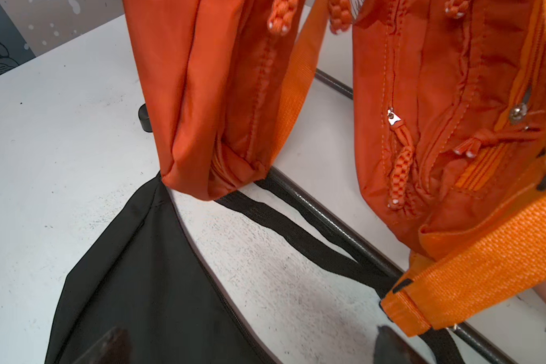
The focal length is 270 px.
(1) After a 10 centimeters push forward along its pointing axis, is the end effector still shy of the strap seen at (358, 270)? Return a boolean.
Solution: True
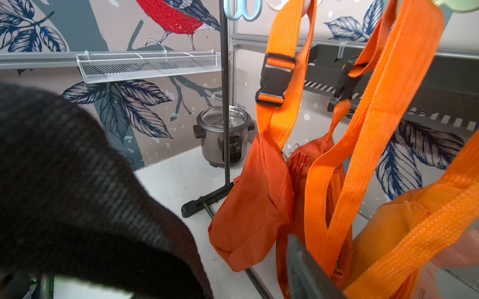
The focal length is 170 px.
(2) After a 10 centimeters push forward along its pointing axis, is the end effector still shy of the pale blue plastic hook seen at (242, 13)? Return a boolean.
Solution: True
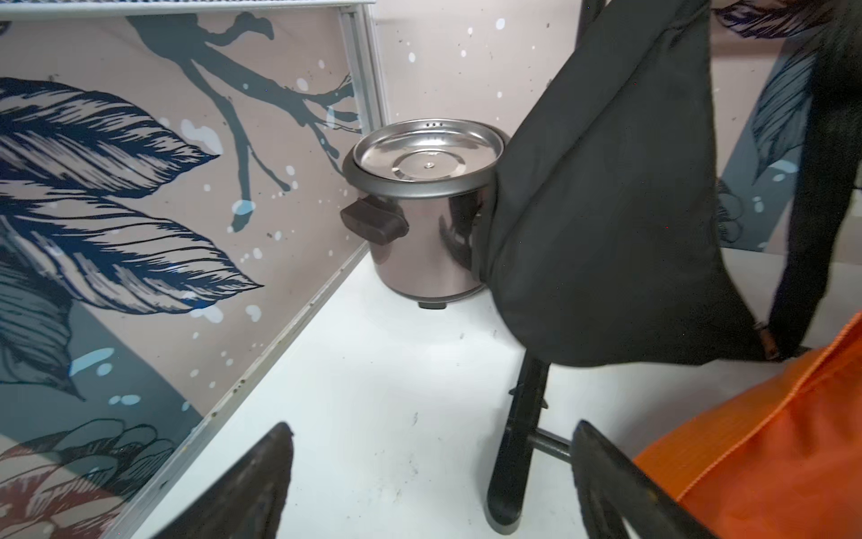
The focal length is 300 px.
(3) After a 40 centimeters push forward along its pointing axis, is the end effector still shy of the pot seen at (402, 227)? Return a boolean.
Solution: False
